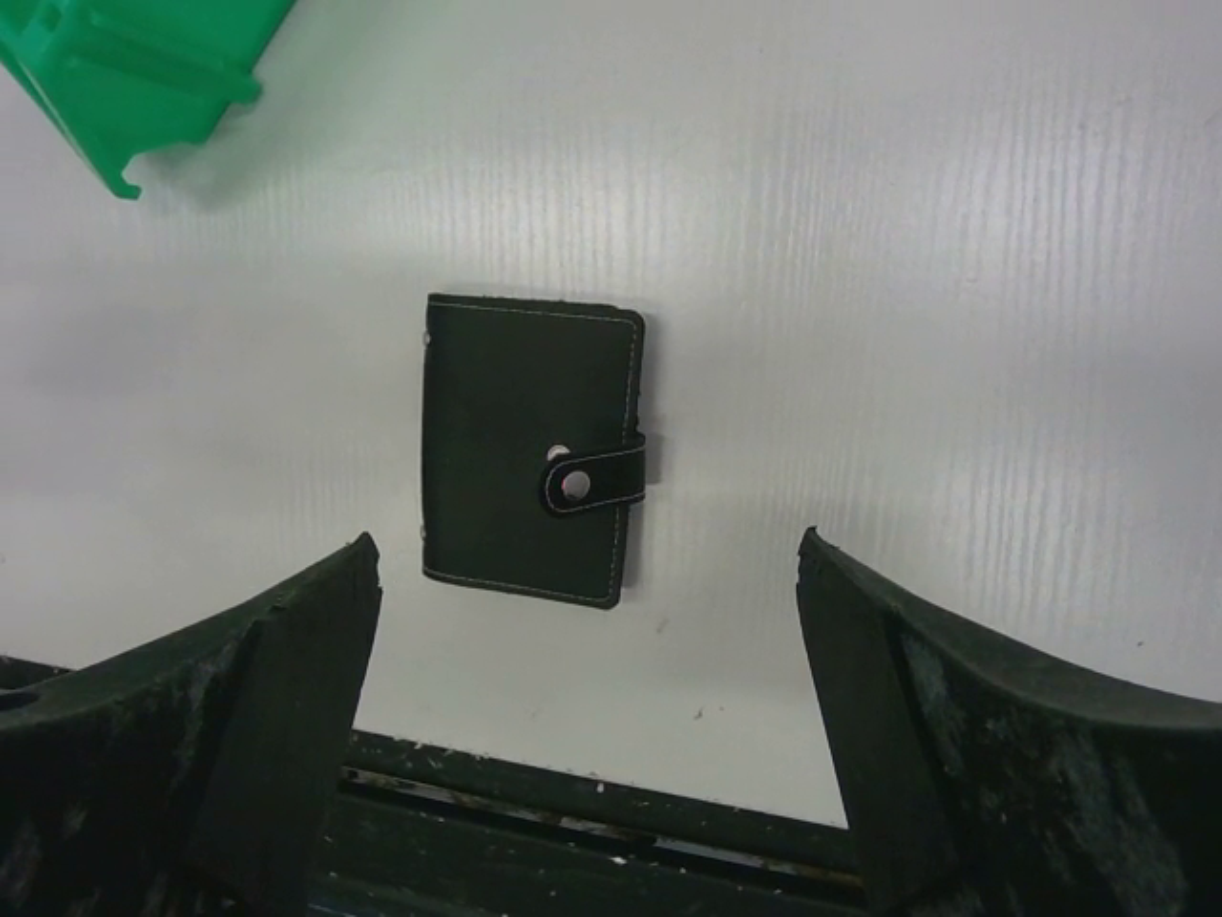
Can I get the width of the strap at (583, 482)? About 0.7 in.
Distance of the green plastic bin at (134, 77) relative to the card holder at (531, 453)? Roughly 6.8 in in a straight line.
